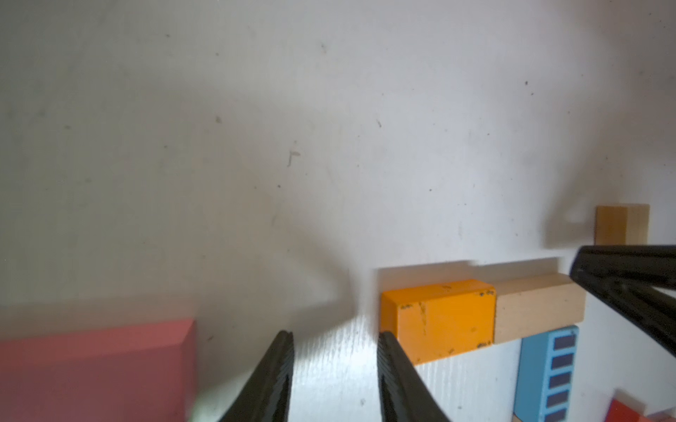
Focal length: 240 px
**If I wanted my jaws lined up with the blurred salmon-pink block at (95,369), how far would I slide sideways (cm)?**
6.9 cm left

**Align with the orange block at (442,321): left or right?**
right

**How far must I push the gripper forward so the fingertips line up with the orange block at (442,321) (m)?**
about 0.012 m

